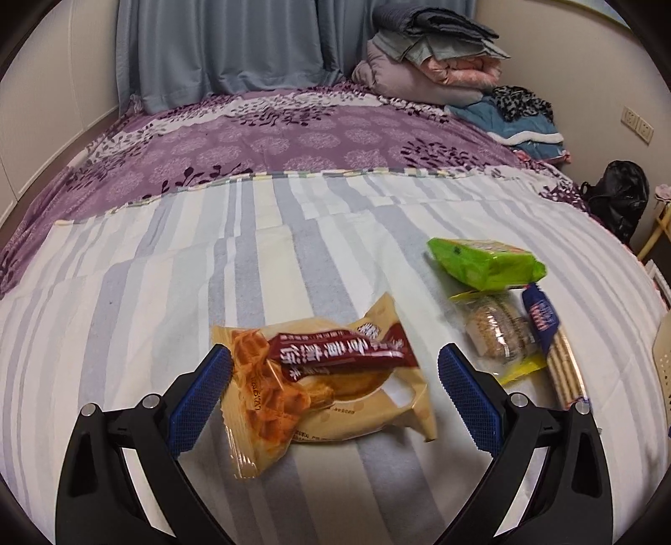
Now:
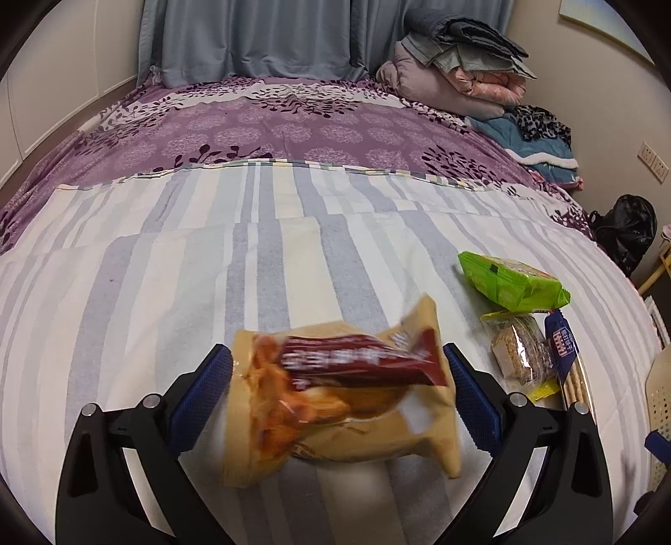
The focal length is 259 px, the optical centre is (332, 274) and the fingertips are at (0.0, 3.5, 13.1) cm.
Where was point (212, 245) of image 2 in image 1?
[196, 261]
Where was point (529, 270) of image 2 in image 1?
[500, 247]
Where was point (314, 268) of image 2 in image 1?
[287, 272]
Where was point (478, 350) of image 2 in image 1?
[451, 332]
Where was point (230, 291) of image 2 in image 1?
[212, 301]
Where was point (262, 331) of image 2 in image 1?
[243, 329]
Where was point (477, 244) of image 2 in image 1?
[451, 229]
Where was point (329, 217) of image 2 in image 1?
[303, 222]
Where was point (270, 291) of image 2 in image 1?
[247, 297]
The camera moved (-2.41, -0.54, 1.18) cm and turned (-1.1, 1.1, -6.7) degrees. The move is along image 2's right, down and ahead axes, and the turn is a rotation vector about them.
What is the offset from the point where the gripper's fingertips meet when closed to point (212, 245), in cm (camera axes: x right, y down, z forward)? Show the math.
Same point in image 1: (196, 261)
Lens distortion: too large to triangulate
Depth ≈ 18.1 cm
Right of the camera ≈ -9.1 cm
Down from the camera ≈ -2.3 cm
Offset = (right, down, depth) − fingertips = (-9.1, -2.3, 18.1) − (0.0, 3.5, 13.1) = (-9.1, -5.8, 5.0) cm
If I closed now, would that point be between the fingertips? no
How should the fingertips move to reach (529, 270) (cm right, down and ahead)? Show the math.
Same point in image 1: (500, 247)
Lens distortion: too large to triangulate
Depth ≈ 14.5 cm
Right of the camera ≈ 14.0 cm
Down from the camera ≈ -0.3 cm
Offset = (right, down, depth) − fingertips = (14.0, -0.3, 14.5) − (0.0, 3.5, 13.1) = (14.0, -3.8, 1.4) cm
If I closed now, would that point be between the fingertips? no
